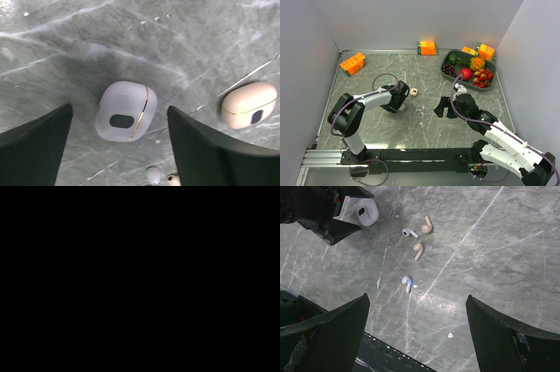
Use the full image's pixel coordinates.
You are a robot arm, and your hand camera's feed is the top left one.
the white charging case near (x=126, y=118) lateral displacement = right: 0.006 m
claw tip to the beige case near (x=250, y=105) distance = 0.123 m
